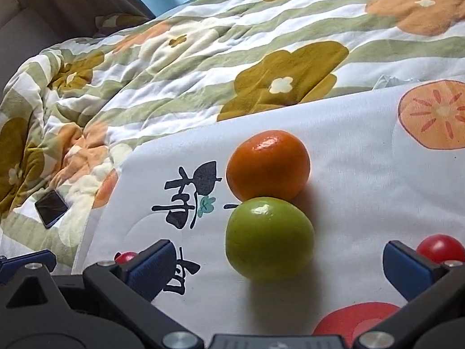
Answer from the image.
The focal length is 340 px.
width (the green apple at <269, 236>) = 5.5 cm
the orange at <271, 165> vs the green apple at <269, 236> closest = the green apple
